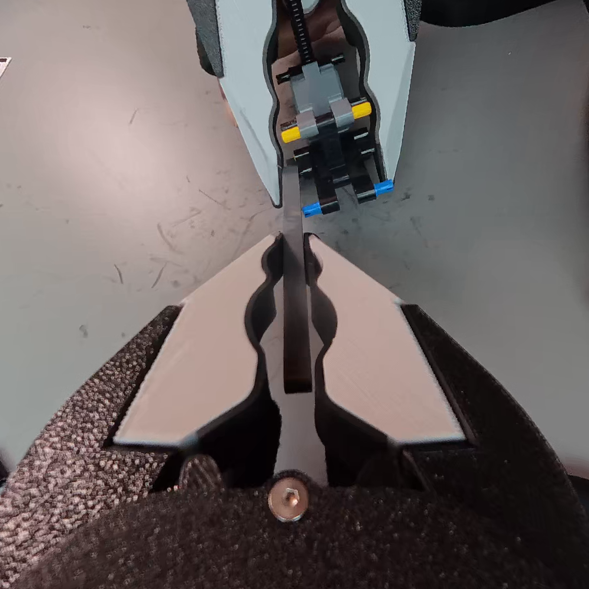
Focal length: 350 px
Is the spot at <370, 411> nearer than 5 centimeters to the camera or not?
Answer: no
Is the scratched grey table @ <103, 174> nearer than 38 centimeters to the camera or not?
Answer: yes
Is the spot at <171, 354> nearer than 4.1 centimeters to the camera or not?
Answer: no
Is the spot at <462, 37> nearer than 50 centimeters to the camera or not?
Answer: yes
Is the spot at <143, 404> nearer than 4 centimeters to the camera or not?
Answer: no
Is the spot at <460, 1> nearer than 50 centimeters to the camera or not?
Answer: yes
Please report the distance between the lens and the spot at <472, 451>. (Unit: cm)
Answer: 6.3 centimeters
